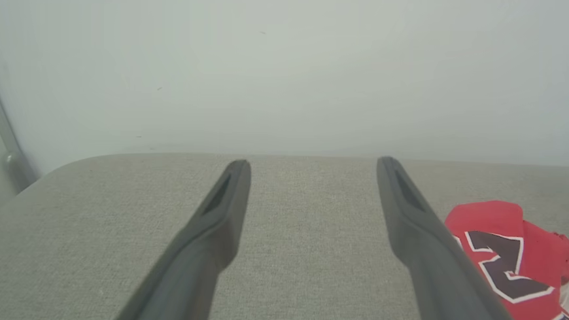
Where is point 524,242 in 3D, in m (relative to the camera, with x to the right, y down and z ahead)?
(0.196, 0.069, 0.238)

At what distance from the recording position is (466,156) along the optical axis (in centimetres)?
67.8

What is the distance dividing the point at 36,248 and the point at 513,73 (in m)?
0.793

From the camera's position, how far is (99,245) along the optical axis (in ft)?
1.150

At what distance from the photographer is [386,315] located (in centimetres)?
26.4

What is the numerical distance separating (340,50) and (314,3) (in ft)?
0.311

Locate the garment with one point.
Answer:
[519,247]

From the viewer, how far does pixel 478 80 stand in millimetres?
593

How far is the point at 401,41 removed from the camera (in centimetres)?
57.1

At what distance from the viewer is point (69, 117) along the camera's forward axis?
2.366ft

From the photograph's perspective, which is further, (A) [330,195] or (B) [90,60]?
(B) [90,60]

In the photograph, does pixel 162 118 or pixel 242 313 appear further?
pixel 162 118

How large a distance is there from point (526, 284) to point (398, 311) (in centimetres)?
10.3

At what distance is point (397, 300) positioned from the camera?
0.900 ft

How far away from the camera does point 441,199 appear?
39.6 centimetres

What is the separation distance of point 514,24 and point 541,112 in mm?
213

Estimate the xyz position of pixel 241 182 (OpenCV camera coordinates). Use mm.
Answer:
(-12, 6, 95)

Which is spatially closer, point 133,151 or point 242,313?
point 242,313
